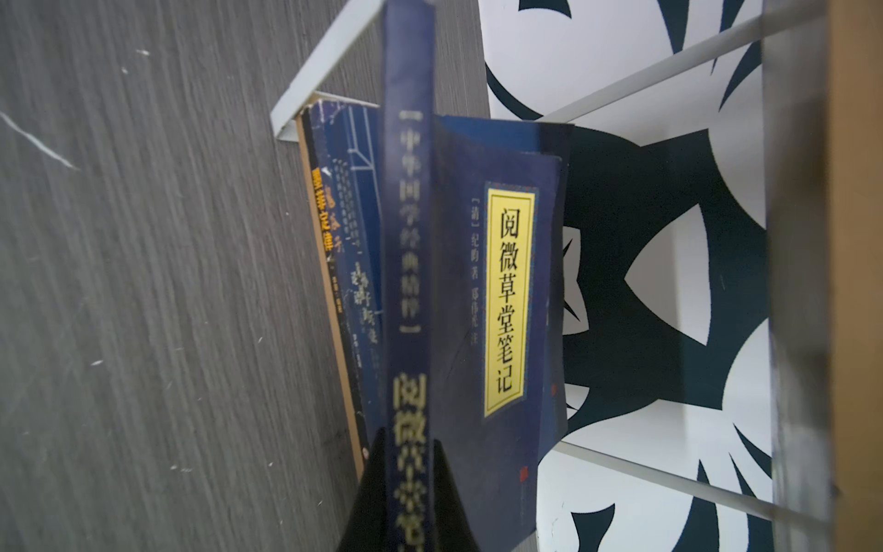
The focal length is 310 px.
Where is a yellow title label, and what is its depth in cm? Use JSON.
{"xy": [510, 205], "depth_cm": 13.6}
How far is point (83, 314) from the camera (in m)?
0.126
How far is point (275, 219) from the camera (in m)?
0.179
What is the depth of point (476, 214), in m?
0.124
